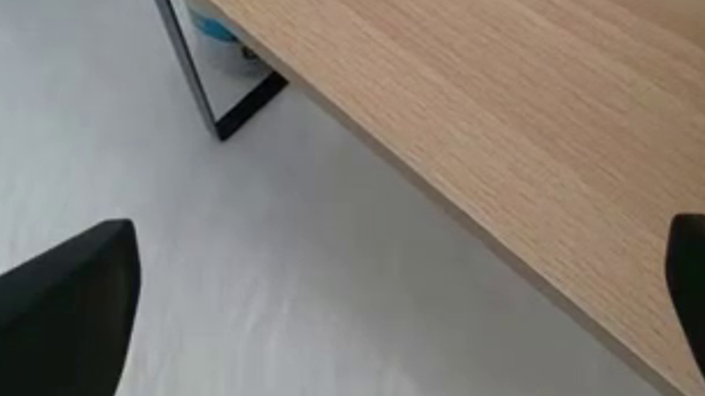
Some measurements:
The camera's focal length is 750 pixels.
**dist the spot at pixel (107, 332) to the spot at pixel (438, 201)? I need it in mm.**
about 134 mm

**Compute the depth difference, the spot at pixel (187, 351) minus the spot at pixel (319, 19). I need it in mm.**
about 108 mm

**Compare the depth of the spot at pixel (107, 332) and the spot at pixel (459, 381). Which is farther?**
the spot at pixel (459, 381)

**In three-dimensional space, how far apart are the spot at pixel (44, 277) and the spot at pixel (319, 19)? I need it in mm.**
about 167 mm

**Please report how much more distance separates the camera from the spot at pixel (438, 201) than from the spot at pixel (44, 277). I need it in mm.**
about 132 mm

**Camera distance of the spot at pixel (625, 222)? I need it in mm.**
about 208 mm

